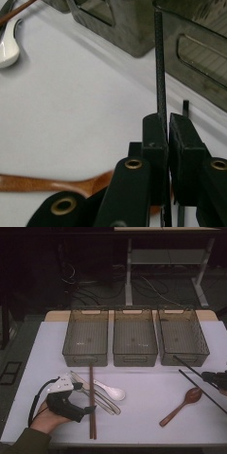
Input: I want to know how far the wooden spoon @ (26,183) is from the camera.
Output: Around 19.5 cm.
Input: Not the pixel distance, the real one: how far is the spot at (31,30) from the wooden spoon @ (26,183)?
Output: Approximately 25.1 cm.
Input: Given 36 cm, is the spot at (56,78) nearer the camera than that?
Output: yes
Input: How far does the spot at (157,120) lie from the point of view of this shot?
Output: Its depth is about 9.0 cm.
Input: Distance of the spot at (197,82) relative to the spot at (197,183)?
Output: My estimate is 15.2 cm.
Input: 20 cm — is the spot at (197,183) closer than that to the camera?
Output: yes
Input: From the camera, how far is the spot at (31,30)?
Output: It's about 35.0 cm away.
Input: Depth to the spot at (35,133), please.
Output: I'd estimate 23.3 cm.
